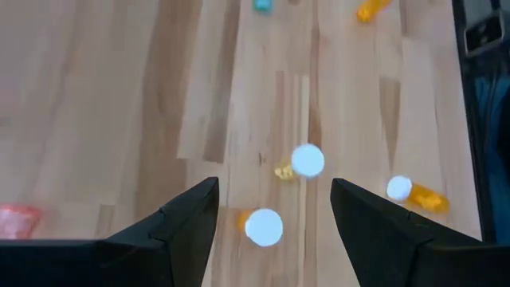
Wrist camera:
Prompt: If the white cap at pixel column 264, row 223 were perfectly sharp in this shot, would any blur on the orange bottle at pixel column 363, row 13 come from it being in front of the focus or behind the focus?
Response: behind the focus

Prompt: If a cloth is pulled across the picture starting from the left edge, which gets covered first: the orange bottle at pixel column 363, row 13 or the white cap at pixel column 264, row 223?
Response: the white cap

Prompt: Would it be wrong to say the gripper is to the left of the orange bottle at pixel column 363, row 13 in the wrist camera image?
Response: no

